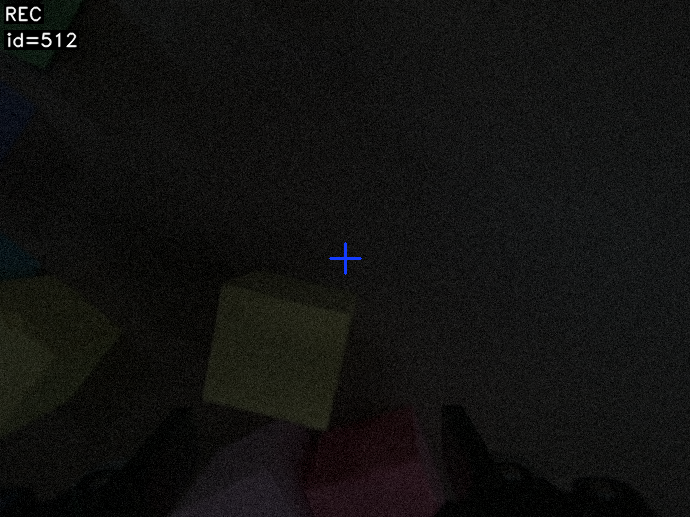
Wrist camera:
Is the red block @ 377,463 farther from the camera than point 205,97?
No
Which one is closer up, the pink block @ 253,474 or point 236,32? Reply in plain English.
Should be the pink block @ 253,474.
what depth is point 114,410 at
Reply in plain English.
Close to 274mm.
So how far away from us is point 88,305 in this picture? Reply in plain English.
About 266mm from the camera.
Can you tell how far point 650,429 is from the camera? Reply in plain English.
Approximately 245mm.
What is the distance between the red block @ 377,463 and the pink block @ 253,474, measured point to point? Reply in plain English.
Estimated: 62mm.
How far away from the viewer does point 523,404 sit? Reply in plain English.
Roughly 250mm from the viewpoint.
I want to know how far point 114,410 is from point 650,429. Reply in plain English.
About 335mm, straight-line.
